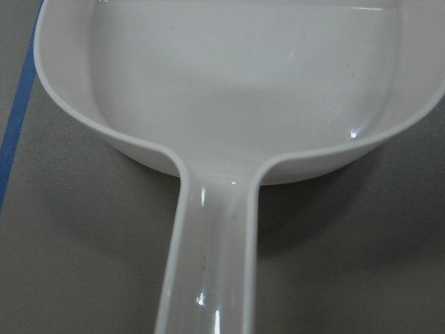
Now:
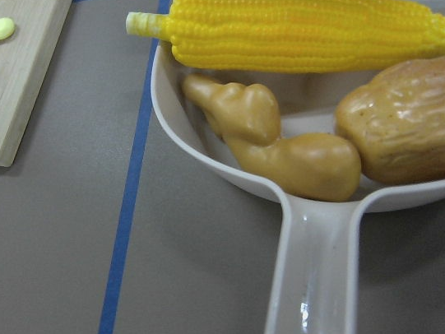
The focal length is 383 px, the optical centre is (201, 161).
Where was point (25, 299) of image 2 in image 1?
out of view
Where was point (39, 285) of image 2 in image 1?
out of view
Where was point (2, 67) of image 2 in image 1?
out of view
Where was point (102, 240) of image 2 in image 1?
out of view
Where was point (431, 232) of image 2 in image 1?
[325, 200]
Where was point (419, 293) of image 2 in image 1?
[312, 262]
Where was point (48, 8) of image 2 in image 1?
out of view
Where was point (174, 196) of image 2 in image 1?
[59, 166]
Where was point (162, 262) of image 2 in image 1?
[40, 240]
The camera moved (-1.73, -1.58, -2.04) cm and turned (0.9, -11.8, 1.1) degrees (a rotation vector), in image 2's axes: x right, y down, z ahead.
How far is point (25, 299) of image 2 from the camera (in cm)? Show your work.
Match in image 1: out of view, so can't triangulate
Estimated depth ~ 25.6 cm
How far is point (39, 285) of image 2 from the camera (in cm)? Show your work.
Match in image 1: out of view, so can't triangulate
Estimated depth ~ 25.7 cm
